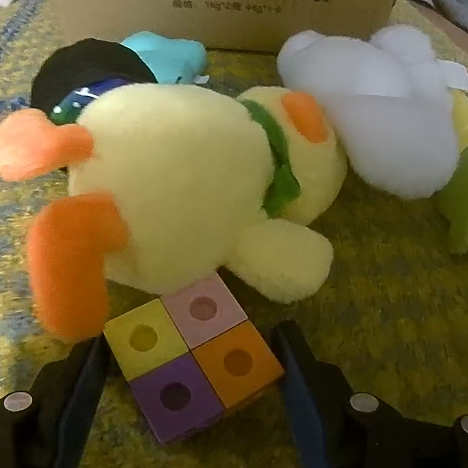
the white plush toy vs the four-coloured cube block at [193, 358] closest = The four-coloured cube block
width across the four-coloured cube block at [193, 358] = 38 millimetres
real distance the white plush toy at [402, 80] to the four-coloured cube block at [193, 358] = 149 millimetres
